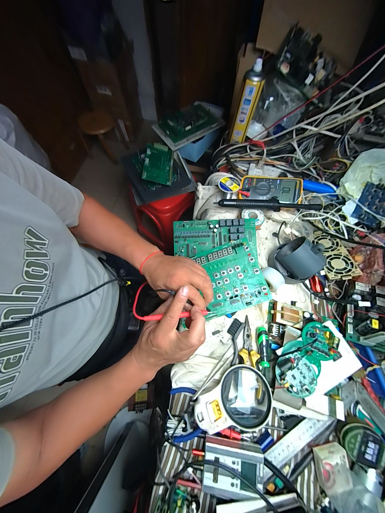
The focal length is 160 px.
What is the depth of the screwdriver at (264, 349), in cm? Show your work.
Edges: (261, 326), (266, 367)
True span across the line of sight: about 9.3 cm
Span in pixels = sqrt((266 - 261)^2 + (367 - 326)^2) = 41 px
Depth = focal length * true span / span in pixels = 160 * 9.3 / 41 = 36.3 cm
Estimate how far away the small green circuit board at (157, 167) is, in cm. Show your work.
Edges: (157, 143), (157, 184)
True span across the line of sight: about 17.7 cm
Span in pixels = 184 - 143 = 41 px
Depth = focal length * true span / span in pixels = 160 * 17.7 / 41 = 69.1 cm
